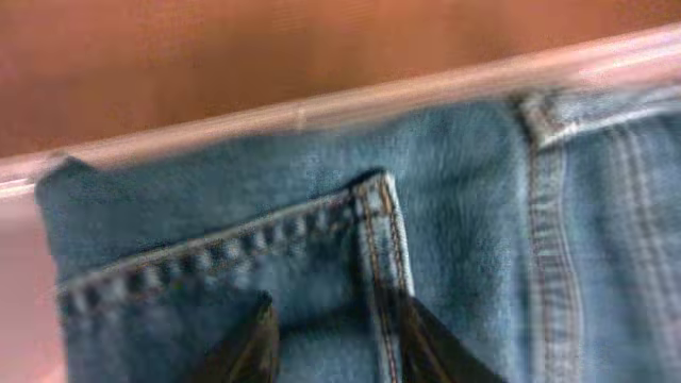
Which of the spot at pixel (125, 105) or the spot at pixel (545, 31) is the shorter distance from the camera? Comparing the spot at pixel (125, 105) with the spot at pixel (545, 31), the nearer to the camera is the spot at pixel (125, 105).
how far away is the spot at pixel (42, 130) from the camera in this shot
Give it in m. The spot at pixel (42, 130) is at a depth of 0.225 m.
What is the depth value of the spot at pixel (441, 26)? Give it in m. The spot at pixel (441, 26) has a depth from the camera of 0.265 m.
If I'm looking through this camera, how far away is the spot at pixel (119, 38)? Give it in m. From the lens, the spot at pixel (119, 38) is about 0.230 m away.
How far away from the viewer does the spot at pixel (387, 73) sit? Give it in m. The estimated depth of the spot at pixel (387, 73) from the camera is 0.260 m.
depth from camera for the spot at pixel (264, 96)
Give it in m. Seen from the camera, the spot at pixel (264, 96) lies at a depth of 0.246 m.
